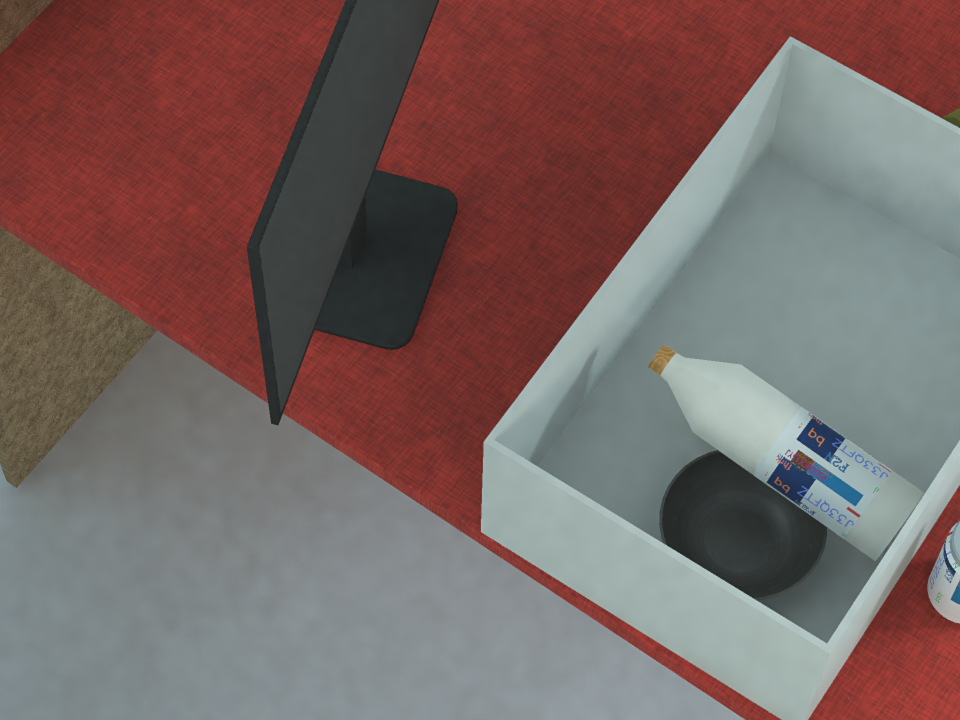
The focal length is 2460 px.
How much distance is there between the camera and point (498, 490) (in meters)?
2.53

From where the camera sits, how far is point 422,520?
364.6cm

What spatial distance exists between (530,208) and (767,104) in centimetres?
30.3

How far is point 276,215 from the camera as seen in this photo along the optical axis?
229.4 cm

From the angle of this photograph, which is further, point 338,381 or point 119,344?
point 119,344

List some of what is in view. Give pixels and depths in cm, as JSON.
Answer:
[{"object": "bowl", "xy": [739, 527], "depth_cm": 264.7}, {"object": "monitor", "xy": [335, 211], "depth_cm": 255.8}]

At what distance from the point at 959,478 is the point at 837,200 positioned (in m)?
0.39

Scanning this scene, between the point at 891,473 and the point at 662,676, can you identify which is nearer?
the point at 891,473

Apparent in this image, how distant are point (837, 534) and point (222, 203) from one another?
810 mm

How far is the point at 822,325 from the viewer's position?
2771 mm

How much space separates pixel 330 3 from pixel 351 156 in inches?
18.44

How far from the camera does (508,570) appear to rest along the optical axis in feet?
11.84

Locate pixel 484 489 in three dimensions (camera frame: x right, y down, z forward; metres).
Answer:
(0.005, 0.134, 2.550)

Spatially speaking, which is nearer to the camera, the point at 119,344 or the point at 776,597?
the point at 776,597

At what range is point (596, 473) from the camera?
268.0cm

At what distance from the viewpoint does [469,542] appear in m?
3.63

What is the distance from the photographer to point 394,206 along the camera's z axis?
2.83m

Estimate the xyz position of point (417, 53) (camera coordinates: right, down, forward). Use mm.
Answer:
(-71, -347, 2778)
